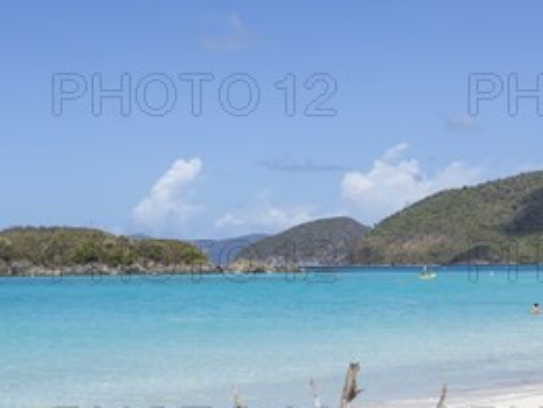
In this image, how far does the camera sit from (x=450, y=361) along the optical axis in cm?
3187

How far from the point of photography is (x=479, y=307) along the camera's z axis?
224 feet

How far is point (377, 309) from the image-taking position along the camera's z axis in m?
67.2

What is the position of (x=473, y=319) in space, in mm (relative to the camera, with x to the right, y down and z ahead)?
(9820, 5612, 54660)

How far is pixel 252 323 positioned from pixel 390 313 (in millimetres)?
11591

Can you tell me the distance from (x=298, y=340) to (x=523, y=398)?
19.7 metres

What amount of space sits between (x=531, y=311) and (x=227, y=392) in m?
40.5

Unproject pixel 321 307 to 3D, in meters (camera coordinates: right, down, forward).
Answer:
(3.19, 6.58, 71.63)

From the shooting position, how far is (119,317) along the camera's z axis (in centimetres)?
6009

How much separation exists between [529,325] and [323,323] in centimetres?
931

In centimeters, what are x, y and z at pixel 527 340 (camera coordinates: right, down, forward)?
(913, 485, 4013)

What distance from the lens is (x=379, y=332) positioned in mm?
45300

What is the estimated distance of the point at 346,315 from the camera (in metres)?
59.9

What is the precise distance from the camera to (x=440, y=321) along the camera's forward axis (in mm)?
52562

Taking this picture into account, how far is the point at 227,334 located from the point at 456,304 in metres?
29.6

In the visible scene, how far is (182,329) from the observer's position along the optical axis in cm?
4836

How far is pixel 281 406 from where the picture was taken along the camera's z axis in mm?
22079
